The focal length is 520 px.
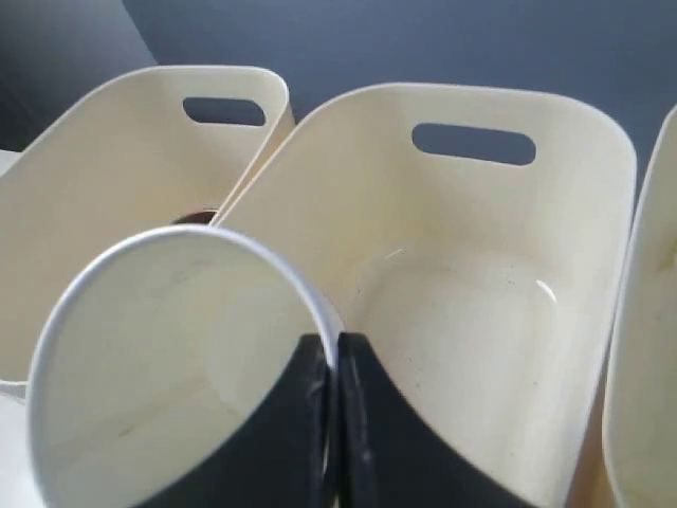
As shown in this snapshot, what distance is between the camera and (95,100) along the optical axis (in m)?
0.40

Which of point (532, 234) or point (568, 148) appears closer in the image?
point (568, 148)

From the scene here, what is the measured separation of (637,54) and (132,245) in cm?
57.4

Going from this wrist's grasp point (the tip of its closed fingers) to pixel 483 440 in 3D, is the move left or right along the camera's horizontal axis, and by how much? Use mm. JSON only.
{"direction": "right", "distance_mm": 85}

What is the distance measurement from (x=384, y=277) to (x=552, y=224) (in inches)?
4.93

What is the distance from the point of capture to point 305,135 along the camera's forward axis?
0.31 m

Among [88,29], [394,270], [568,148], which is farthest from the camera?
[88,29]

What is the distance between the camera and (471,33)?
23.85 inches

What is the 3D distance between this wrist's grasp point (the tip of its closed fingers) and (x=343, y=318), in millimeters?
254

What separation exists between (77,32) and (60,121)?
0.77 metres

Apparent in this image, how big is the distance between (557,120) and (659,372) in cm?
15.5

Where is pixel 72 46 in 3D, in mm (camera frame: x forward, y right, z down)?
(1068, -537, -377)

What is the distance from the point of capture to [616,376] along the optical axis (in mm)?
170

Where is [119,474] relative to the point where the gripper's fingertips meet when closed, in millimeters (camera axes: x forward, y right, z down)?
(18, -57, 32)

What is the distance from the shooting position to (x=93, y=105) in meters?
0.40

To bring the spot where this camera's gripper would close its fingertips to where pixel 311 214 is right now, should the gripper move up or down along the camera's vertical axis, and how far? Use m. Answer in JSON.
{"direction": "up", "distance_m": 0.043}

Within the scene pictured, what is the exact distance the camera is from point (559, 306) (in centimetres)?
34.0

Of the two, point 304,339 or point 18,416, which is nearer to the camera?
point 304,339

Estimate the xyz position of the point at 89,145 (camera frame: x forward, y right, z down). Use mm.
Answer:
(404, -190, -66)

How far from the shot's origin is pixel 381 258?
39.8 centimetres

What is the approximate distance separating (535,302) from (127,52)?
920 millimetres

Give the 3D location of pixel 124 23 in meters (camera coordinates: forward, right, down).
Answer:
(0.935, -0.378, -0.370)

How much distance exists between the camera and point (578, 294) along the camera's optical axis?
1.071 ft

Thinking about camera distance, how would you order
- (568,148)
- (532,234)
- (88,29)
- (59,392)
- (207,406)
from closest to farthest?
(59,392), (207,406), (568,148), (532,234), (88,29)

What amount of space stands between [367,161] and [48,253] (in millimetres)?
241

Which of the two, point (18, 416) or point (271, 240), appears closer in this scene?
point (271, 240)

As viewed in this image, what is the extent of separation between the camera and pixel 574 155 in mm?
274
